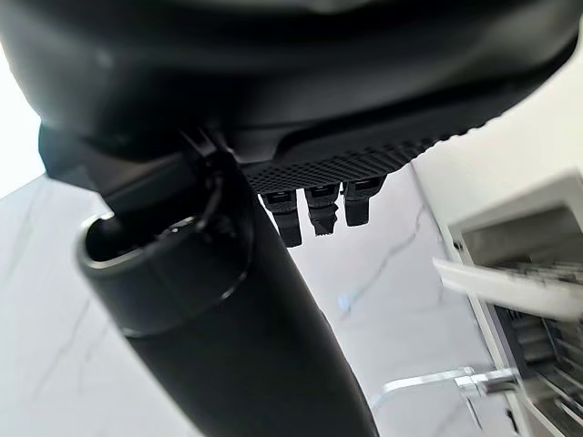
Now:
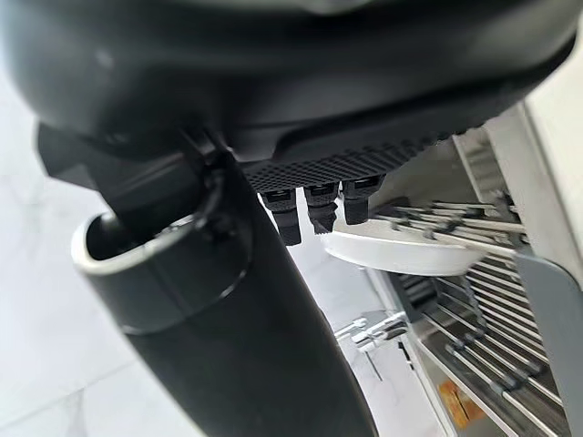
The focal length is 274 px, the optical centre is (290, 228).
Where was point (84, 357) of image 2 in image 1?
hidden
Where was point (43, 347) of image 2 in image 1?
hidden
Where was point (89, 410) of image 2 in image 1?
hidden
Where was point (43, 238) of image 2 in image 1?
hidden
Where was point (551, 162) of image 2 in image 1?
out of view
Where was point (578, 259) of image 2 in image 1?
out of view
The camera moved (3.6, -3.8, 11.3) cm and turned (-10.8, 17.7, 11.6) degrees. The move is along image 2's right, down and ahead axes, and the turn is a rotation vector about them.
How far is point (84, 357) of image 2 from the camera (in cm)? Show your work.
Same point in image 1: hidden, so can't triangulate
Depth ~ 57.5 cm
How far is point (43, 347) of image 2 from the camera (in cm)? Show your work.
Same point in image 1: hidden, so can't triangulate
Depth ~ 56.1 cm
